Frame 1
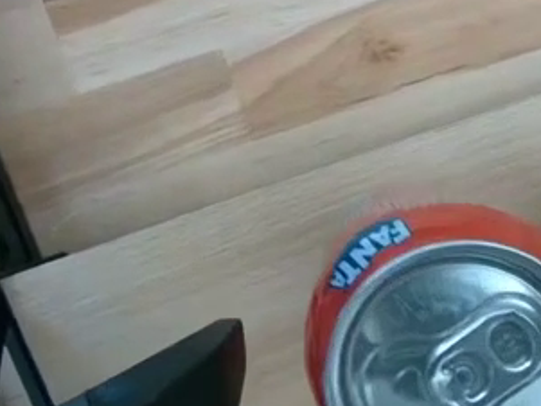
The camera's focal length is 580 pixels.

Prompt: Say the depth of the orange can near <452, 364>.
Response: 10.6 cm.

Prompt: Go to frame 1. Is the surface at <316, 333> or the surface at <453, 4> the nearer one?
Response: The surface at <316, 333> is closer to the camera.

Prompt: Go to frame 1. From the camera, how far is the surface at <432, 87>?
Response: Its depth is about 26.3 cm.

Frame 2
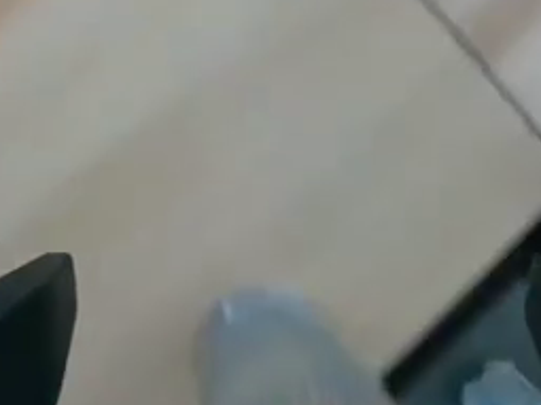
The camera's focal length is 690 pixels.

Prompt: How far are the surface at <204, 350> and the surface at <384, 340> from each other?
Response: About 7.5 cm.

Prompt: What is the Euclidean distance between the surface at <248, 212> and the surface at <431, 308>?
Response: I get 8.5 cm.

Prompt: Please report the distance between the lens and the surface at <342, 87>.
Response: Around 27.4 cm.

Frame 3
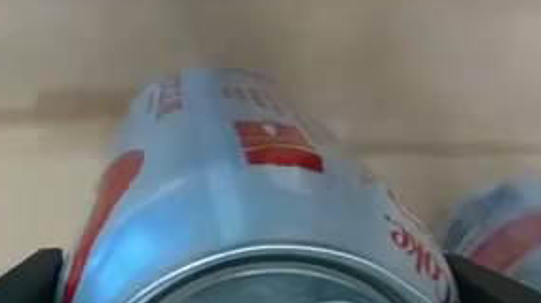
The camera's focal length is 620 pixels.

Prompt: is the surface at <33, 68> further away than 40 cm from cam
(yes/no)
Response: no

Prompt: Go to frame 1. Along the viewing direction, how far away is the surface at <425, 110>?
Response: The camera is 26.4 cm from the surface at <425, 110>.

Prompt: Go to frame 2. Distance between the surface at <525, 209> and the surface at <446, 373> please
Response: Around 9.6 cm.

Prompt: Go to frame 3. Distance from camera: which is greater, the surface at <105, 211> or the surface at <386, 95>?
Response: The surface at <386, 95> lies farther out.

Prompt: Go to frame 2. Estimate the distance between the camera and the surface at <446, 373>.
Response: It's about 33.9 cm away.

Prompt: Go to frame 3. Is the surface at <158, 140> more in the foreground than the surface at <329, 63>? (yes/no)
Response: yes

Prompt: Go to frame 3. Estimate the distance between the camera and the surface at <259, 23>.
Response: About 18.9 cm.

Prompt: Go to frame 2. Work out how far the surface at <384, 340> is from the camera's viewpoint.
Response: Approximately 28.4 cm.

